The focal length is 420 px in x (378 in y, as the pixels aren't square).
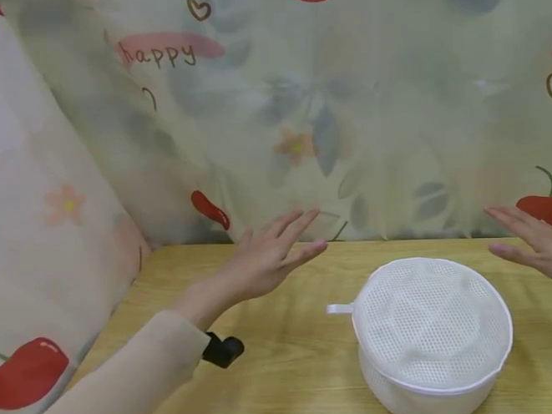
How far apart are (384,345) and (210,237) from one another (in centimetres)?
51.0

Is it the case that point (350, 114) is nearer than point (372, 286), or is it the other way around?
point (372, 286)

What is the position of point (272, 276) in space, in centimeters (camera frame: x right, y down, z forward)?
(-0.3, 8.9, 48.8)

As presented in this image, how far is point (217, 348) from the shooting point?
463 mm

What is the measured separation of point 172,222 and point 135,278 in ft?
0.413

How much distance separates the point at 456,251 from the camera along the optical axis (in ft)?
2.232

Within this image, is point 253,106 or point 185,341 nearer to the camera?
point 185,341

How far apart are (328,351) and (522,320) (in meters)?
0.287

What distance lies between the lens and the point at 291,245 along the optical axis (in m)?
0.527

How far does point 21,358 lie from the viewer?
59.9cm

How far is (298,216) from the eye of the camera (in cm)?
57.1

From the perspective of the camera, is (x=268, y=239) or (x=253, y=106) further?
(x=253, y=106)

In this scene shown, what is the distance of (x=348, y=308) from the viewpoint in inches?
19.10

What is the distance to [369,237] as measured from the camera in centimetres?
76.0

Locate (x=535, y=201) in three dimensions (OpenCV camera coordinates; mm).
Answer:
(435, -10, 630)

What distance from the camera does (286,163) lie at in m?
0.684

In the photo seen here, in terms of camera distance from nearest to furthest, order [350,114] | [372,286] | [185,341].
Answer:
[185,341] → [372,286] → [350,114]

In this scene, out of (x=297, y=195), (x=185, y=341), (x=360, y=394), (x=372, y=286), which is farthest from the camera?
(x=297, y=195)

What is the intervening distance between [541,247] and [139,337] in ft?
1.403

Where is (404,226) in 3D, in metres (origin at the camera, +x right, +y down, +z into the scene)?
(0.232, 0.039, 0.729)

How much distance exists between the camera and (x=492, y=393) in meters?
0.486

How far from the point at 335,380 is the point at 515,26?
558 mm

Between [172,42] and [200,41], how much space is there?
1.44 inches
